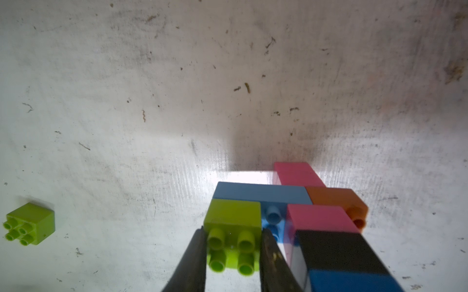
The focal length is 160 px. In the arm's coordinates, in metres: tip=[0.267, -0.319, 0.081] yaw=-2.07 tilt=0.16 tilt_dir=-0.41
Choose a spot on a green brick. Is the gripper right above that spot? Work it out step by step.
Green brick: at (233, 216)
Where the gripper would land: (233, 237)
Error right in the picture ≈ 0.000 m
Error up in the picture ≈ 0.015 m
Picture right, in the arm's axes = (cos(yaw), sin(yaw)) = (cos(-2.07), sin(-2.07)) = (-0.479, -0.878)
Picture up, in the arm's axes = (-sin(yaw), cos(yaw)) = (0.878, -0.479)
Move = error right * picture right + error up * picture up = 0.000 * (-0.479, -0.878) + 0.015 * (0.878, -0.479) = (0.013, -0.007) m
Target = tip + move = (0.267, -0.319) + (0.013, -0.007) = (0.280, -0.326) m
Distance to move = sqrt(0.013^2 + (-0.007)^2) = 0.015 m
Lined up (within 0.02 m)? 0.015 < 0.02, so yes
